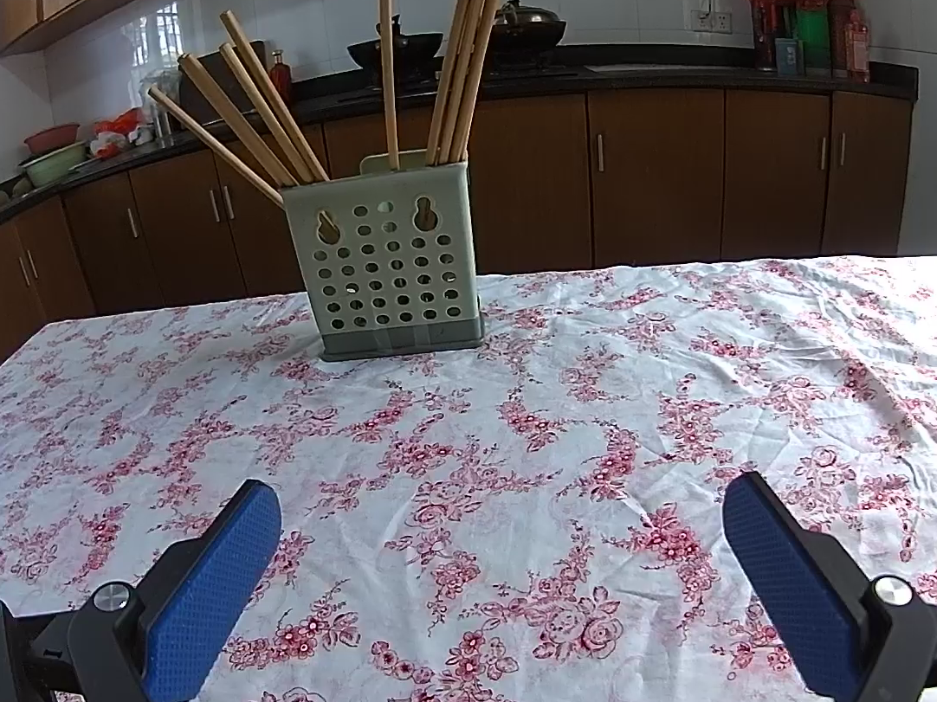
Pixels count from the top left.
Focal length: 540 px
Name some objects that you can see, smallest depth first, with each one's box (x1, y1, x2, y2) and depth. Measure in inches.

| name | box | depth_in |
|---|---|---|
| wooden chopstick | [178, 54, 298, 186] | 10.2 |
| brown wooden cabinet | [822, 92, 912, 255] | 54.9 |
| brown wooden cabinet | [721, 91, 830, 261] | 56.5 |
| brown wooden cabinet | [468, 94, 592, 274] | 58.2 |
| brown wooden cabinet | [587, 89, 725, 267] | 58.4 |
| brown wooden cabinet | [129, 150, 246, 306] | 60.2 |
| brown wooden cabinet | [62, 173, 163, 314] | 62.3 |

